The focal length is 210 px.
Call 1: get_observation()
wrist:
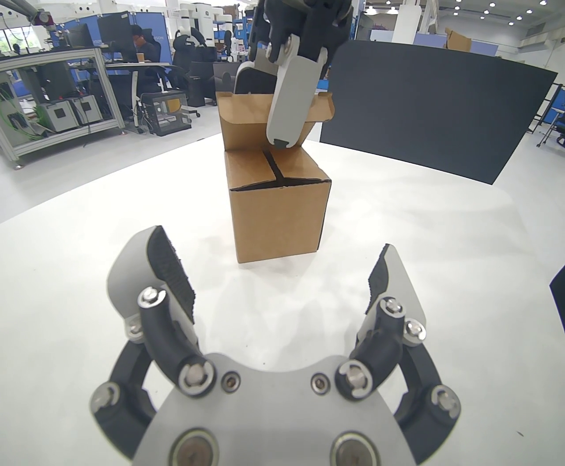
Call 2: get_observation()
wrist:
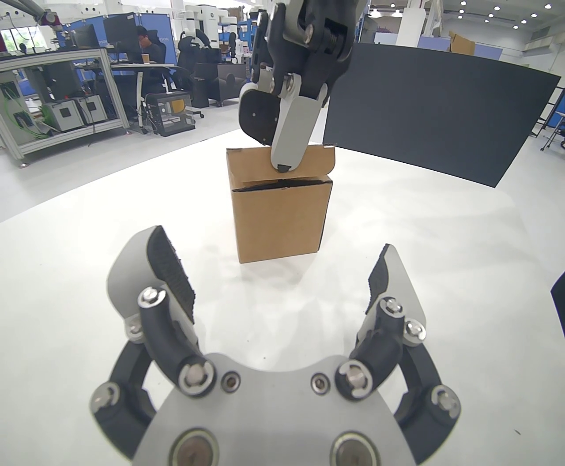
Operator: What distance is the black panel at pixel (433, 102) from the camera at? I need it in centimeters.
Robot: 72.9 cm.
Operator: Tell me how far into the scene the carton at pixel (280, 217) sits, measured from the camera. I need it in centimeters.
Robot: 18.8 cm.
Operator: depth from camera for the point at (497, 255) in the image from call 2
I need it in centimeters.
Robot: 22.5 cm.
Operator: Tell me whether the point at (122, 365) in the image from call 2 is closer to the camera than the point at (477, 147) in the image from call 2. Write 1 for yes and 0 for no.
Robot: 1
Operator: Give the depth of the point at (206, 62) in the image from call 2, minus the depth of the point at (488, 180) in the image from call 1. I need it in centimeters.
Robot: 283.1 cm.
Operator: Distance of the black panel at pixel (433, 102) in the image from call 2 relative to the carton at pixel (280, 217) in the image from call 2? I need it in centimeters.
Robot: 92.0 cm.
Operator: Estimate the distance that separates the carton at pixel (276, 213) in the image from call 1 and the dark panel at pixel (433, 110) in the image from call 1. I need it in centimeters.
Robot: 92.5 cm.
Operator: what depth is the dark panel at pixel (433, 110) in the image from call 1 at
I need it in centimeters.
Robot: 74.1 cm.
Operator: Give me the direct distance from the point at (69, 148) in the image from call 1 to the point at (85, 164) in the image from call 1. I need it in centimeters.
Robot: 70.8 cm.
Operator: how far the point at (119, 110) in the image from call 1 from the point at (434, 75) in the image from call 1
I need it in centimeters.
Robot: 337.0 cm.
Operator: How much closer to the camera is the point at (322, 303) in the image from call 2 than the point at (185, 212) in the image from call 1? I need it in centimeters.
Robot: 9.3 cm.
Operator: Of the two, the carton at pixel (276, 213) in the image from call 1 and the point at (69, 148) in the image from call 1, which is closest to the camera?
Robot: The carton at pixel (276, 213) in the image from call 1.
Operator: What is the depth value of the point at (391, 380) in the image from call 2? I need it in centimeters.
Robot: 13.5 cm.
